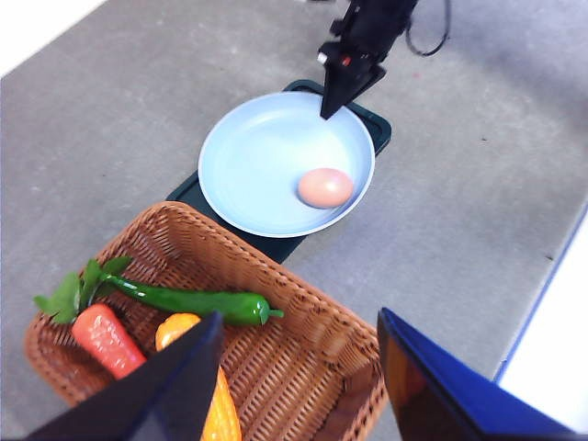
> What depth would a depth sensor at the camera report for the green pepper at (194,301)?
40.6 cm
> What's the depth to the egg?
46.3 cm
> How far into the scene is the basket at (303,332), counting from the camera?
40.1 cm
> what's the real distance the surface at (175,194) to the plate at (258,165)
10.8 cm
